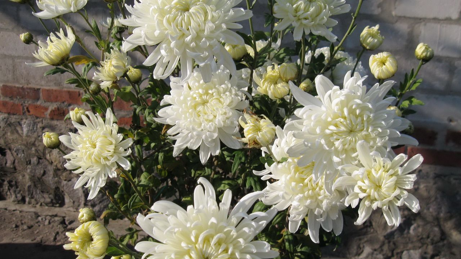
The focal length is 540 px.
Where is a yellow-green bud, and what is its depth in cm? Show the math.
Position in the image: (383, 65)
Edge pixels: (370, 58), (395, 72)
Size in the image = sqrt((395 - 370)^2 + (72 - 58)^2) = 29 px
True size ≈ 3.4 cm
Depth = focal length * true size / size in the image = 540 * 3.4 / 29 = 63.3 cm
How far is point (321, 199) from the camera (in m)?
0.546
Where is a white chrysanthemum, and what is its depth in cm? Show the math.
Position in the image: (344, 123)
Edge pixels: (294, 134), (407, 119)
Size in the image = sqrt((407 - 294)^2 + (134 - 119)^2) = 114 px
True size ≈ 10.9 cm
Depth = focal length * true size / size in the image = 540 * 10.9 / 114 = 51.6 cm
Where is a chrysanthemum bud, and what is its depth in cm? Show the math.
Position in the image: (257, 130)
Edge pixels: (240, 117), (271, 141)
Size in the image = sqrt((271 - 240)^2 + (141 - 117)^2) = 39 px
True size ≈ 4.1 cm
Depth = focal length * true size / size in the image = 540 * 4.1 / 39 = 56.8 cm
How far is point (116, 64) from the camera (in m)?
0.650
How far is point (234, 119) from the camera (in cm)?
59.6
